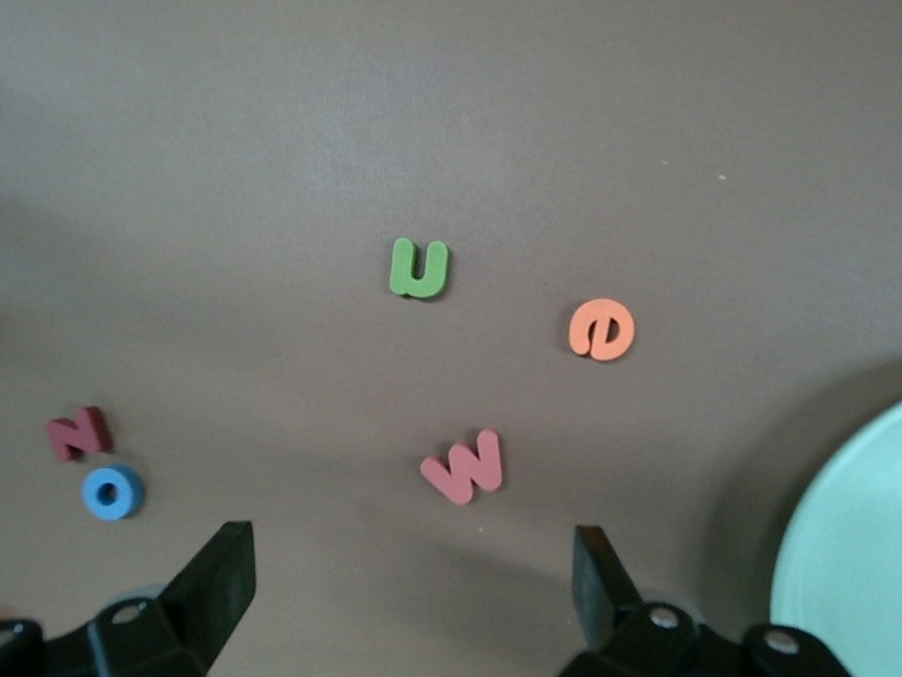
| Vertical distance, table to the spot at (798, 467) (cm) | 0.0 |
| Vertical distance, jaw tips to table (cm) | 7.8 |
